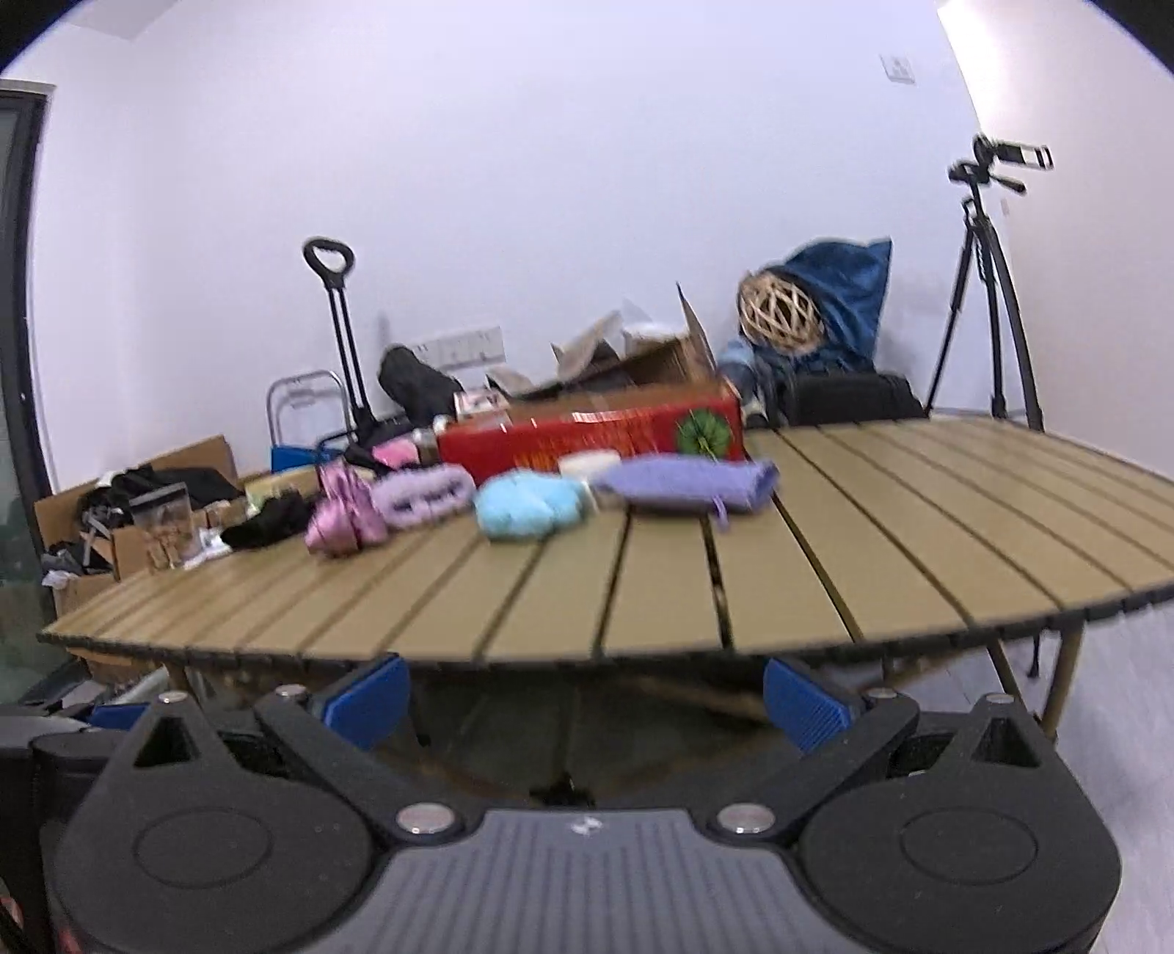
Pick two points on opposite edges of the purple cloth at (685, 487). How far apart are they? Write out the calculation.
Real size: about 14.5 cm
Opposite edges: (592, 480), (771, 495)
Size in pixels = sqrt((771 - 592)^2 + (495 - 480)^2) = 180 px
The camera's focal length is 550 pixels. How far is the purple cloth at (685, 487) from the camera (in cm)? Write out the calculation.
Depth = focal length * real size / size in pixels = 550 * 14.5 / 180 = 44.3 cm
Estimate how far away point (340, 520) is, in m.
0.44
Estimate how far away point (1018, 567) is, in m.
0.24
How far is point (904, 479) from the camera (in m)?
0.42
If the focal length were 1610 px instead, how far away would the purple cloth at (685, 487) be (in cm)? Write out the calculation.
Depth = focal length * real size / size in pixels = 1610 * 14.5 / 180 = 129.7 cm
